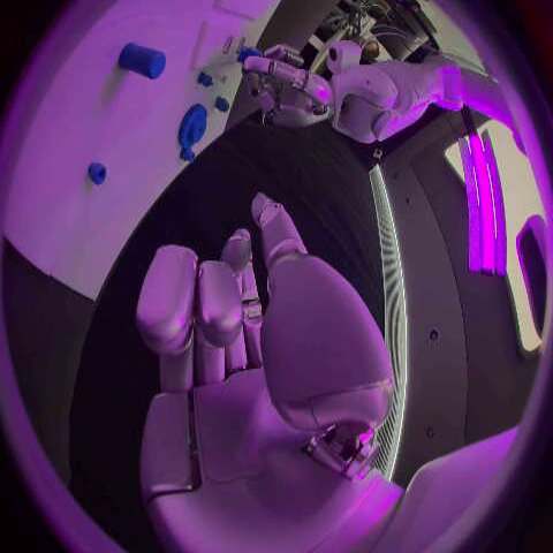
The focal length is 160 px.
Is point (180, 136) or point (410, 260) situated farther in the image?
point (410, 260)

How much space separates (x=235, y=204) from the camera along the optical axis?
67.0 cm

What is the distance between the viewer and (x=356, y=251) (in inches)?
49.80

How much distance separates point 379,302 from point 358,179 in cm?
141.1

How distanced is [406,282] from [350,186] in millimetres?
1063

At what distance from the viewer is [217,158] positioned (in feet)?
2.141

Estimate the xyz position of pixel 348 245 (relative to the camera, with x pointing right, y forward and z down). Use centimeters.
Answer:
(63.1, 120.2, -20.4)

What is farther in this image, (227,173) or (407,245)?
(407,245)

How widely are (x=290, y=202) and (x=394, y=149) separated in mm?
2603

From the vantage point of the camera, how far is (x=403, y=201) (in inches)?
60.73

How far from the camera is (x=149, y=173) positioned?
0.157m

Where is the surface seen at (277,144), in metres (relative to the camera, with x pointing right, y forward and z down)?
(0.029, 0.959, -0.755)

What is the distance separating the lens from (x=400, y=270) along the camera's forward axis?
54.26 inches

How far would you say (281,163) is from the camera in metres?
0.934

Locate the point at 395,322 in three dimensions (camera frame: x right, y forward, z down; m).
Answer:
(1.224, 1.238, 0.365)

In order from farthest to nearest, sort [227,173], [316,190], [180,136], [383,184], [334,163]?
[383,184] > [334,163] > [316,190] > [227,173] > [180,136]

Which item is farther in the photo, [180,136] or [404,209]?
[404,209]

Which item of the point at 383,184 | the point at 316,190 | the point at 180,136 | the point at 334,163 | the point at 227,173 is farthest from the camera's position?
the point at 383,184

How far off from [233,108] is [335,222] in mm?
1066

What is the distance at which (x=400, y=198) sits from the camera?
1.604 m

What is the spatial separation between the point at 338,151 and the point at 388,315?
5.521 feet

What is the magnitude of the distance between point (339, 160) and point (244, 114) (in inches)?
65.47

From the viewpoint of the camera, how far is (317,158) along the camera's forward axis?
1.250 metres
